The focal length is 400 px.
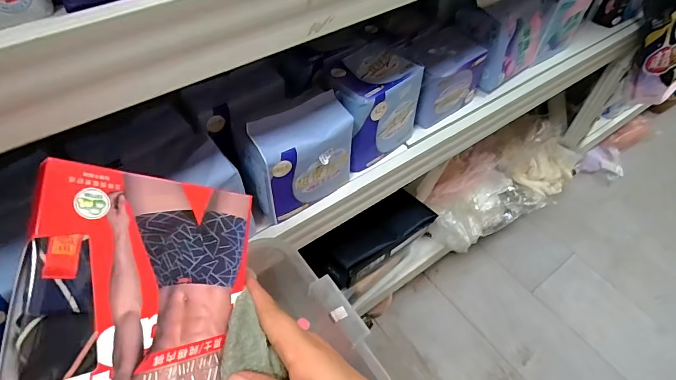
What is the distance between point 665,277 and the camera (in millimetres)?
1071

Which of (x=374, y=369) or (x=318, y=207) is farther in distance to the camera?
(x=318, y=207)

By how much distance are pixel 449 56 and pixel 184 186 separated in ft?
1.407

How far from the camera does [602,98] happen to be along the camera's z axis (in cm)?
96.1

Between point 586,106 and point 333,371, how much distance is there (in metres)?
1.042

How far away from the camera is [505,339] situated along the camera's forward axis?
1001mm

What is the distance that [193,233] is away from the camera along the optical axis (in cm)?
27.2

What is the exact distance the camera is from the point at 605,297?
1.016 meters

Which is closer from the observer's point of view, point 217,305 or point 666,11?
point 217,305

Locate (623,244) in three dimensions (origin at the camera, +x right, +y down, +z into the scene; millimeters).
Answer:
(834, 159, 1142)

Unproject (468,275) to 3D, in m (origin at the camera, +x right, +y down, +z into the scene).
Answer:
(0.364, 0.238, 1.093)

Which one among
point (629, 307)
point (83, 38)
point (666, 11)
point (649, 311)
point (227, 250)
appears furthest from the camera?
point (649, 311)

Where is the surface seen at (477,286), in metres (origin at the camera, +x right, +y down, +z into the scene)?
(0.383, 0.263, 1.077)

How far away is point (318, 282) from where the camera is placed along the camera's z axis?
45.0cm

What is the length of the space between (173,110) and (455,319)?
2.891 feet

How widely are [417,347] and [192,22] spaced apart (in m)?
0.930

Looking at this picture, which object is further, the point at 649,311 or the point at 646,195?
the point at 646,195

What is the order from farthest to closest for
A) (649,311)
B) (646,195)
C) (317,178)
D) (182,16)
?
(646,195) → (649,311) → (317,178) → (182,16)

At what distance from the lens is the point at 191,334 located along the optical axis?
0.857 feet

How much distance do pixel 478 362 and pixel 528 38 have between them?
2.423 feet

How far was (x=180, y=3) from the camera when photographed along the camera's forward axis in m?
0.256

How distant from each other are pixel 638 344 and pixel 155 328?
114.6 centimetres

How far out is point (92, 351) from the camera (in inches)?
8.76
